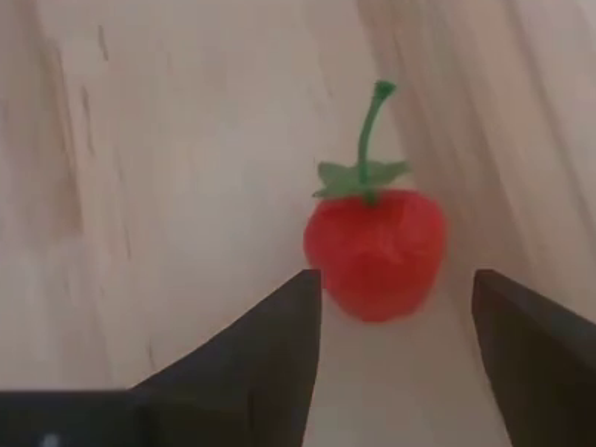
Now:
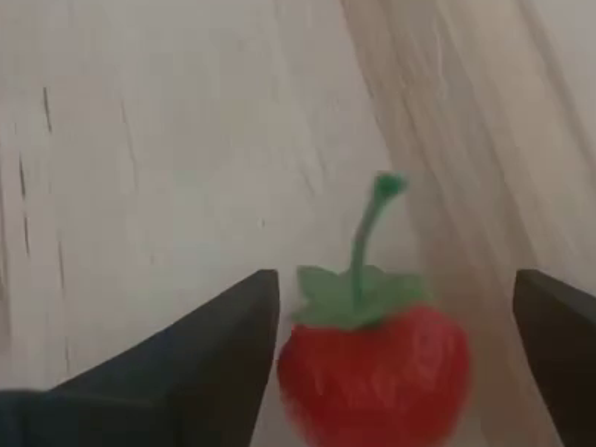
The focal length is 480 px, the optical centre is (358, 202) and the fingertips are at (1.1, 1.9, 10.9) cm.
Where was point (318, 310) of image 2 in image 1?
[333, 189]
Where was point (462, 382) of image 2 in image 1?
[440, 247]
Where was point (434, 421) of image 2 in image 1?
[419, 274]
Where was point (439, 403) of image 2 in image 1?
[423, 261]
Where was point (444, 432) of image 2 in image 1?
[427, 284]
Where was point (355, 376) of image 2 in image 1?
[362, 237]
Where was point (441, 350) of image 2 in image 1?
[425, 222]
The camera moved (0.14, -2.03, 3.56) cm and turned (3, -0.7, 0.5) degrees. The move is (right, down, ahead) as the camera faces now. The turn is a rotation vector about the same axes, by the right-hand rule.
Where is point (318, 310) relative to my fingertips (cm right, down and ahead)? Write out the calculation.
Match in image 1: (333, 189)
Lens distortion: small
Without the rotation = (333, 189) rotated by (-3, 0.7, -0.5) degrees = (339, 214)
Shift in y = 214 - 310 = -96 px
Pixels from centre = 214 - 202 = 12 px
Depth = (focal length × move down - pixels from centre × move ahead) / shift = (480 × (-2.03) - 12 × 3.56) / (-96) = (-974.4 - 42.72) / (-96) = -1017.12 / (-96) = 10.6 cm
Right of the camera = (x - centre x) × depth / focal length = (318 - 358) × 10.6 / 480 = -0.9 cm
Down from the camera = (y - centre y) × depth / focal length = (310 - 202) × 10.6 / 480 = 2.4 cm
From the fingertips = (right, down, depth) - fingertips = (-0.9, 2.4, 10.6) - (1.1, 1.9, 10.9) = (-2.0, 0.5, -0.3) cm
Between the fingers? yes
